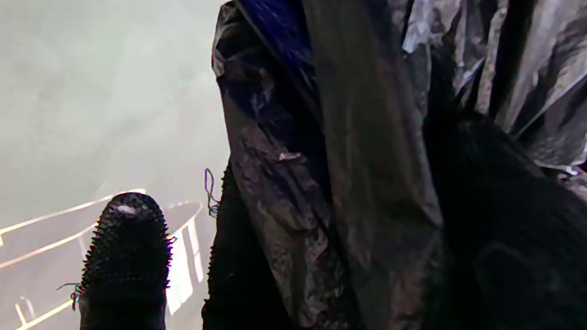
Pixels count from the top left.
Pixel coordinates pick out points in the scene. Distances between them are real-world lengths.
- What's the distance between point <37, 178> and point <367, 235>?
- 56.7cm
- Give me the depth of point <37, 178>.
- 54.5cm
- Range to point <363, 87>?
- 7.0cm
